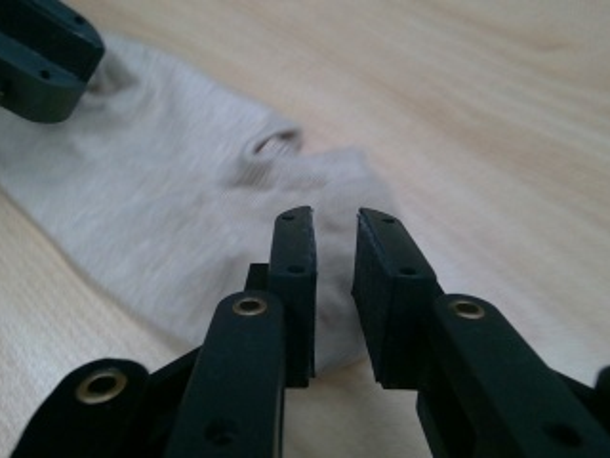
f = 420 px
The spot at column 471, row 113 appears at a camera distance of 0.162 metres.
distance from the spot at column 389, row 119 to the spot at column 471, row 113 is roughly 0.032 metres
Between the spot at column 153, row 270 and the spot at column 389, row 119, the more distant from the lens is the spot at column 389, row 119.
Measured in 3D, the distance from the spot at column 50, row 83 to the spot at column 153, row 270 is 0.065 metres.
